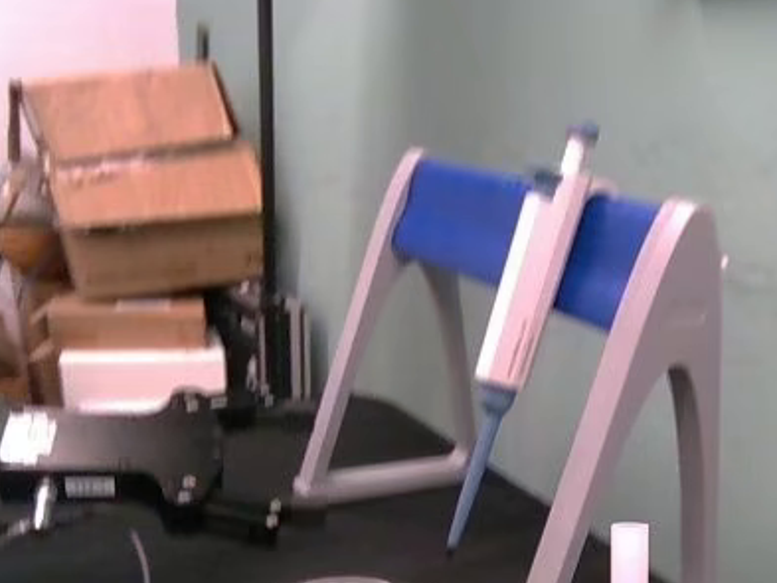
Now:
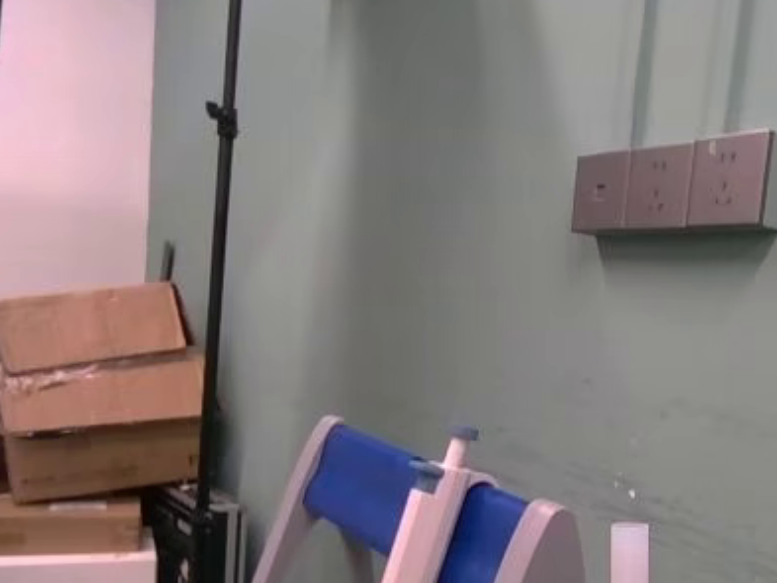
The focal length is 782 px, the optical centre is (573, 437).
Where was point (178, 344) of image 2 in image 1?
[225, 134]
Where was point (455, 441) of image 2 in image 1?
[574, 141]
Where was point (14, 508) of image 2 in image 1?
[82, 306]
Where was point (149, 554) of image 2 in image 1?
[217, 351]
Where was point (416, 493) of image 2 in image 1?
[532, 198]
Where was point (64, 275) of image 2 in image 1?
[96, 66]
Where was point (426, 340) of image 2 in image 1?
[492, 109]
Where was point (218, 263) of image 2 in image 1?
[265, 20]
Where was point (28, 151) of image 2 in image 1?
out of view
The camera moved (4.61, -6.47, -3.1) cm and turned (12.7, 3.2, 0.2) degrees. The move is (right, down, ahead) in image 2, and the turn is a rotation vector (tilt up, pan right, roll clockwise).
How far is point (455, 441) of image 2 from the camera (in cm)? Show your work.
Match in image 1: (574, 141)
Lens distortion: small
Without the rotation = (574, 141) rotated by (-12.7, -3.2, -0.2) degrees = (531, 326)
Disparity in y = 326 − 441 = -115 px
Pixels from centre = 326 − 437 = -111 px
Depth = (focal length × move down − pixels from centre × move ahead) / disparity = (782 × (-6.47) − (-111) × (-3.1)) / (-115) = (-5059.54 − 344.1) / (-115) = -5403.64 / (-115) = 47.0 cm
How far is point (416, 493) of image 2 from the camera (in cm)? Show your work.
Match in image 1: (532, 198)
Lens distortion: small
Without the rotation = (532, 198) rotated by (-12.7, -3.2, -0.2) degrees = (490, 378)
Disparity in y = 378 − 493 = -115 px
Pixels from centre = 378 − 437 = -59 px
Depth = (focal length × move down − pixels from centre × move ahead) / disparity = (782 × (-6.47) − (-59) × (-3.1)) / (-115) = (-5059.54 − 182.9) / (-115) = -5242.44 / (-115) = 45.6 cm
